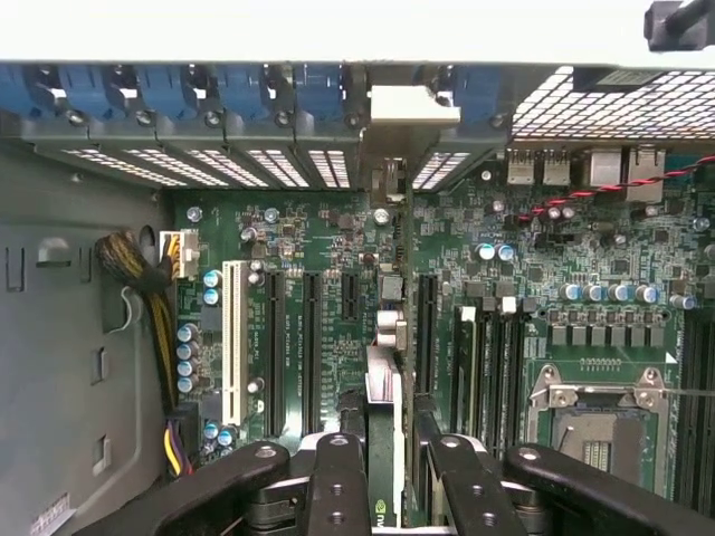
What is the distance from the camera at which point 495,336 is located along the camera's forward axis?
23.1cm

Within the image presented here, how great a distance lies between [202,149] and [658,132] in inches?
7.10

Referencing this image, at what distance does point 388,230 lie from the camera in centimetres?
23.5

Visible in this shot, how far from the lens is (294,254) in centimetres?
23.6

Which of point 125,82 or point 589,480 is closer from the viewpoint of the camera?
point 589,480

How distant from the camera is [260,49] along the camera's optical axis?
0.09 m

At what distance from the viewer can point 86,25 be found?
85mm

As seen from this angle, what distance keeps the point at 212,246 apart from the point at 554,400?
200 millimetres

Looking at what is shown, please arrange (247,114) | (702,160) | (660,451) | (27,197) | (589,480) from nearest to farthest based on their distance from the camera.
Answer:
(589,480) → (247,114) → (27,197) → (702,160) → (660,451)

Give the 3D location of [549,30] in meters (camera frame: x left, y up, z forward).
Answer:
(-0.037, 0.047, 0.084)

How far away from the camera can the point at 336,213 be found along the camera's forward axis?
0.23m

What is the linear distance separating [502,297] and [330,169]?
116mm

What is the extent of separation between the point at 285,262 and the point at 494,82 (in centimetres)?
15.2

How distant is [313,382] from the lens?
23.7 cm

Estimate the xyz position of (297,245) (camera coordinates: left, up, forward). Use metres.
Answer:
(0.031, 0.015, 0.236)

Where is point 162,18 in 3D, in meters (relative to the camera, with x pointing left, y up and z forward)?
(0.038, 0.050, 0.085)

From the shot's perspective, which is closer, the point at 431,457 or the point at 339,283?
the point at 431,457

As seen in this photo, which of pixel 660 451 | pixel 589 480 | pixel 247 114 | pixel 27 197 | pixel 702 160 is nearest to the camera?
pixel 589 480

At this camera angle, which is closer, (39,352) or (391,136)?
(391,136)

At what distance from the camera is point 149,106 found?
4.62 inches

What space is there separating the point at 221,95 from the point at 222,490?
0.09 metres

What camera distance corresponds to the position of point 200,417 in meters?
0.24

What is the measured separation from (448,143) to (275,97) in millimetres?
51
